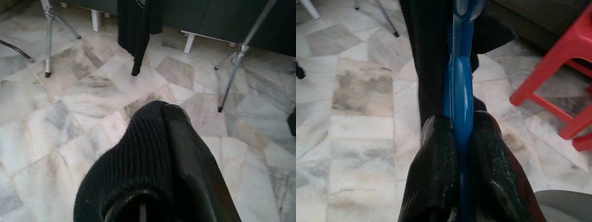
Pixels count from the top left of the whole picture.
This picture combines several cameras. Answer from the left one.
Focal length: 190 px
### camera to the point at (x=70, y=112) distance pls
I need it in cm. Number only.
99.3

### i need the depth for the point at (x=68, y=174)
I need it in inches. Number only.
32.2

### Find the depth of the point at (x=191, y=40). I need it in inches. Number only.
50.8

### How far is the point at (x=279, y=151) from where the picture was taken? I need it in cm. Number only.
102.1

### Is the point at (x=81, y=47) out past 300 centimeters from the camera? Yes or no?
no

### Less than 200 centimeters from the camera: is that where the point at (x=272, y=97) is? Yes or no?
yes

